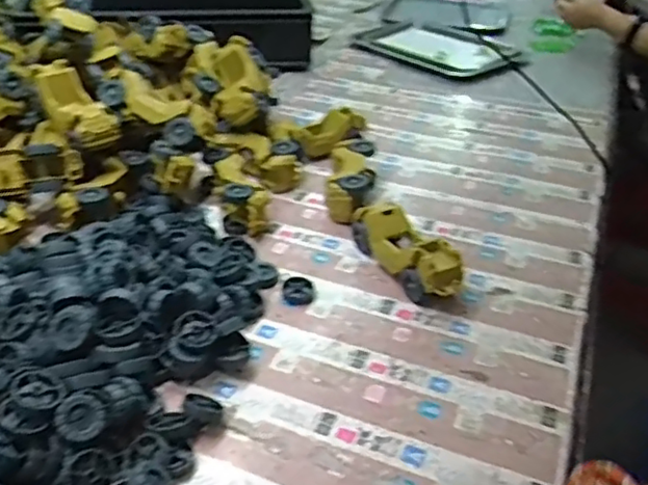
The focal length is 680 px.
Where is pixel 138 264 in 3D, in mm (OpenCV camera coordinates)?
(-192, 23, 698)

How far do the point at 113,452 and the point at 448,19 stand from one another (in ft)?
3.739

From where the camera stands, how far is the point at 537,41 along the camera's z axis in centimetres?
133.0

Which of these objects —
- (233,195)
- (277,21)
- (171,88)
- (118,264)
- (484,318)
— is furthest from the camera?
(277,21)

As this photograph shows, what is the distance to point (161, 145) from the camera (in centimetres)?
88.6

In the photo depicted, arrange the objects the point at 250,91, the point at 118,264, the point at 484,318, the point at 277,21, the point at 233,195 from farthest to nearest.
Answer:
the point at 277,21
the point at 250,91
the point at 233,195
the point at 484,318
the point at 118,264

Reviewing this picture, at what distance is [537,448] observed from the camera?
0.610 m

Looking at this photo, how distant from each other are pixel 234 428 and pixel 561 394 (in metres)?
0.316

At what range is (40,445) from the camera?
1.743 feet

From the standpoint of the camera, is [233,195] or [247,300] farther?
[233,195]

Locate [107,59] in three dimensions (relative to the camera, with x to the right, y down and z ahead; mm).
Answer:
(-298, -252, 923)

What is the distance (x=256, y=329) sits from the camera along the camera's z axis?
2.382 ft

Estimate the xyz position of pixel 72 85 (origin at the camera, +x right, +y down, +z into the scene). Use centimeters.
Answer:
(-33.0, -20.6, 87.9)

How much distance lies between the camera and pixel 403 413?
2.080 ft

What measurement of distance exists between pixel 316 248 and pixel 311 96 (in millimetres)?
448

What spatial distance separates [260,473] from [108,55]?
0.615m

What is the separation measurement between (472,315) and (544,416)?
14.6 centimetres

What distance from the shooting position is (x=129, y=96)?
0.890 metres

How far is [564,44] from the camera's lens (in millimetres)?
1271

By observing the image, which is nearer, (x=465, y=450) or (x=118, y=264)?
(x=465, y=450)

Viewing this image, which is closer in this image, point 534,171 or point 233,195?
point 233,195

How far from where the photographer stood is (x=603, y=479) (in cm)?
37.6

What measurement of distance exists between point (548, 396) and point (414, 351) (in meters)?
0.136
